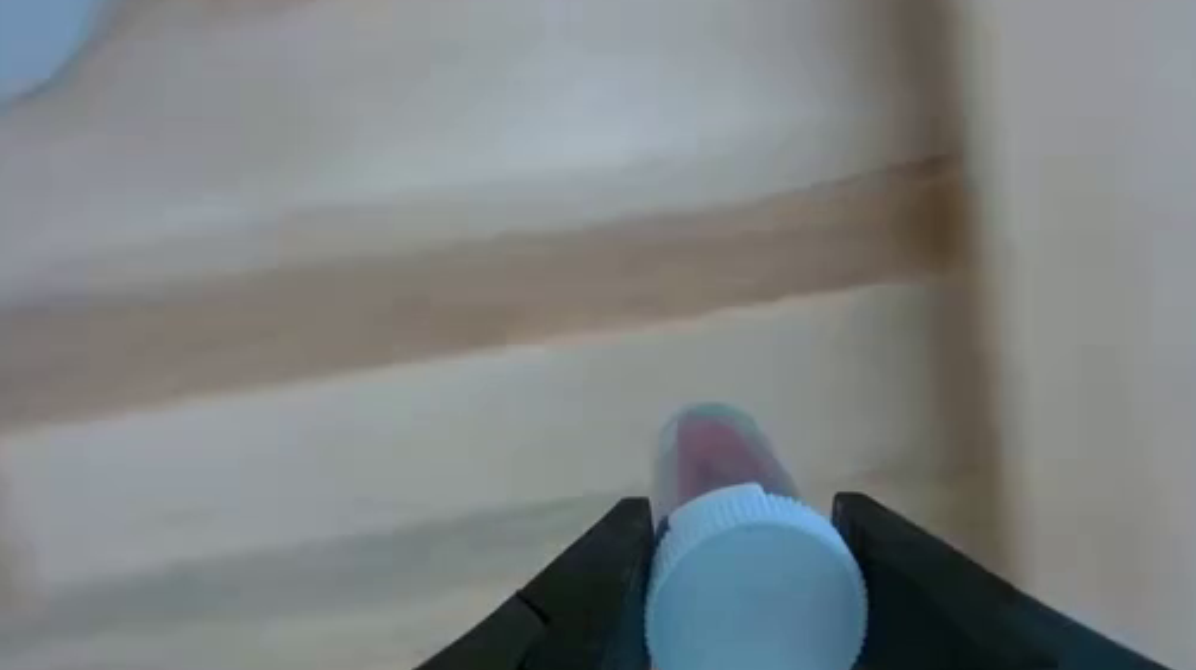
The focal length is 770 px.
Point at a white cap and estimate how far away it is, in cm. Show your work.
Position in the image: (757, 585)
Edge pixels: (647, 602), (866, 602)
Size in pixels = 866 - 647 = 219 px
Real size ≈ 2.5 cm
Depth = focal length × real size / size in pixels = 770 × 2.5 / 219 = 8.8 cm
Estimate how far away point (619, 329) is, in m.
0.201
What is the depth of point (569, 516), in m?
0.211
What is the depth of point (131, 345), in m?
0.198
